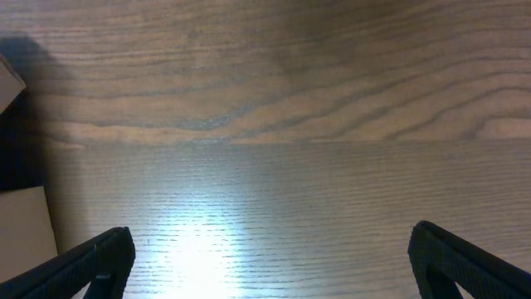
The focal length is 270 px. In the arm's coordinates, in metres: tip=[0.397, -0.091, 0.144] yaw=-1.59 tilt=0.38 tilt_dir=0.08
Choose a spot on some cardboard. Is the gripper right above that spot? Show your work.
Cardboard: pixel (28, 248)
Going straight down, the gripper lands at: (270, 177)
Offset right in the picture ≈ -0.211 m
Offset up in the picture ≈ -0.062 m
Picture right, in the arm's axes = (cos(yaw), sin(yaw)) = (cos(-1.59), sin(-1.59)) = (-0.019, -1.000)
Picture up, in the arm's axes = (-sin(yaw), cos(yaw)) = (1.000, -0.019)
Move = offset right × picture right + offset up × picture up = -0.211 × (-0.019, -1.000) + (-0.062) × (1.000, -0.019) = (-0.058, 0.212) m
Goal = tip + move = (0.397, -0.091) + (-0.058, 0.212) = (0.339, 0.121) m
Length of the move = √((-0.058)² + 0.212²) = 0.220 m
Lined up (within 0.02 m)? 0.220 ≥ 0.02, so no
